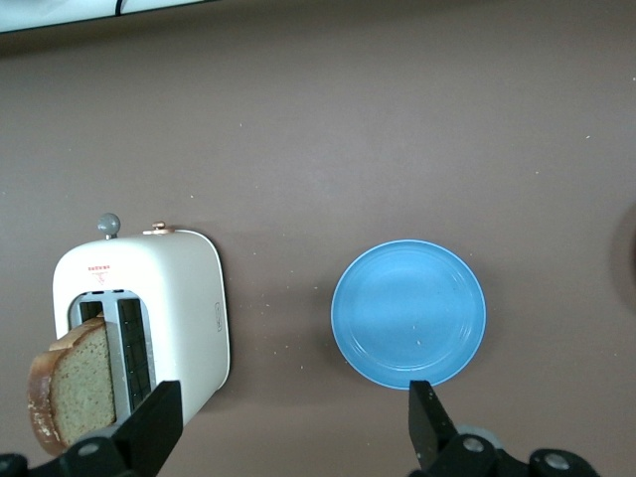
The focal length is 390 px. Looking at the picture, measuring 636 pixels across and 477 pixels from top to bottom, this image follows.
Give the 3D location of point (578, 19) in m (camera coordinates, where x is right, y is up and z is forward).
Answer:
(0.322, 0.279, 0.478)

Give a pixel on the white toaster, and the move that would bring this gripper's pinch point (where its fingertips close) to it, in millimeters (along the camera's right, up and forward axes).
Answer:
(149, 298), offset (-162, 6, 221)

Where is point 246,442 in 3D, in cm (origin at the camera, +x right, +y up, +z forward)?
(-10.8, -29.1, 55.7)

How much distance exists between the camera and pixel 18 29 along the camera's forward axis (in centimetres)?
54.9

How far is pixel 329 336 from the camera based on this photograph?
1.755ft

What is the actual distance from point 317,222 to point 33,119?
0.442m

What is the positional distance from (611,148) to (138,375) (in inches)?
24.68

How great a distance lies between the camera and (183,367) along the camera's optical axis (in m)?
0.404

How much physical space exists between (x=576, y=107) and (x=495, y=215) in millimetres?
167

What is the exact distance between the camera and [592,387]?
50.6 cm

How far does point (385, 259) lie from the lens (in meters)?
0.507

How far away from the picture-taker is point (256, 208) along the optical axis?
20.97 inches

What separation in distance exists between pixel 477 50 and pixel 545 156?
16.2 cm

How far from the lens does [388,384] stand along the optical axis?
0.511 m

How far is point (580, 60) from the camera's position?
1.578 feet

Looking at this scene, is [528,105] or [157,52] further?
[157,52]

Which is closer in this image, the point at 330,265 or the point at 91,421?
the point at 91,421
